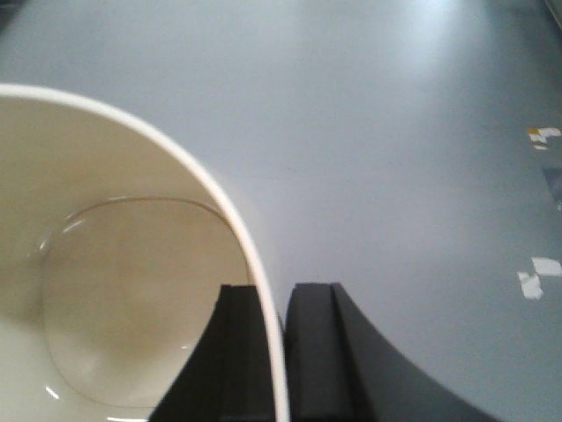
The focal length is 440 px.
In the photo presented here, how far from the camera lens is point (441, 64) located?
165.8cm

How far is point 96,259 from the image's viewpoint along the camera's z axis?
17.8cm

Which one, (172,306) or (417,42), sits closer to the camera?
(172,306)

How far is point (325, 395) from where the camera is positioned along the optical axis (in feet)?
0.270

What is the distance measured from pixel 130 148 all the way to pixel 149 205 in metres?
0.037

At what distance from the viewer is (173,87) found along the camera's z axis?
5.618 feet

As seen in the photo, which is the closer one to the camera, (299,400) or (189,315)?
(299,400)

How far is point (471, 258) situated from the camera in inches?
47.70

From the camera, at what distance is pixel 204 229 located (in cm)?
17.8

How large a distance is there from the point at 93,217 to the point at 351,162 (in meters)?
1.290

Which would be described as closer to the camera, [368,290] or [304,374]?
[304,374]

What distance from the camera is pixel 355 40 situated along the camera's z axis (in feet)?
5.876

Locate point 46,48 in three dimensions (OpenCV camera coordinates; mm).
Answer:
(-1049, -729, 1942)

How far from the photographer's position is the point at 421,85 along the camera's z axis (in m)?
1.601

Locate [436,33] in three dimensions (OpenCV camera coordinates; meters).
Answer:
(0.632, -0.722, 1.770)

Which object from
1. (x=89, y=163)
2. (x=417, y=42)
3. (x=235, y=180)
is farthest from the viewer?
(x=417, y=42)

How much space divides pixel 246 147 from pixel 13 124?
1.378 meters

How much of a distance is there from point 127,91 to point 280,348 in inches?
71.24

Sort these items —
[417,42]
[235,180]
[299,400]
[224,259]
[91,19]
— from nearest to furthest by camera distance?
[299,400], [224,259], [235,180], [417,42], [91,19]

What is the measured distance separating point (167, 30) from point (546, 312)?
1799 millimetres

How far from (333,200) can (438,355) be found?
1.668 ft

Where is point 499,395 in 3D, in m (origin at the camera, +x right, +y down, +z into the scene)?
(0.501, 0.422, 1.023)

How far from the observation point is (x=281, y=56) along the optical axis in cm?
177.6
